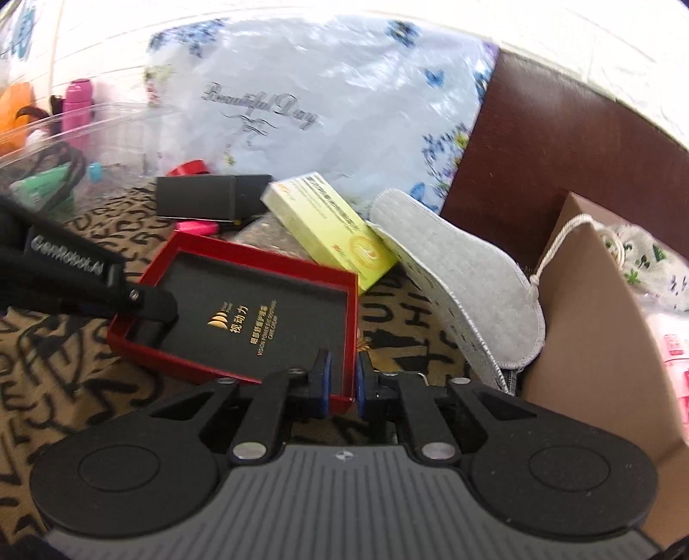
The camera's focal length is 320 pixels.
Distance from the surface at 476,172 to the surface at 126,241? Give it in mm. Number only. 359
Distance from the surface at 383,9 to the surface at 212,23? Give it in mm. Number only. 221
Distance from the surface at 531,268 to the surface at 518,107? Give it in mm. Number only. 164
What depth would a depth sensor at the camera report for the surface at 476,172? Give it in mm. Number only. 282
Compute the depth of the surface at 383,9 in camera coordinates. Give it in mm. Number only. 252
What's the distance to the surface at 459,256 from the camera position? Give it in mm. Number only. 263
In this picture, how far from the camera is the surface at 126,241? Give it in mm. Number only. 271
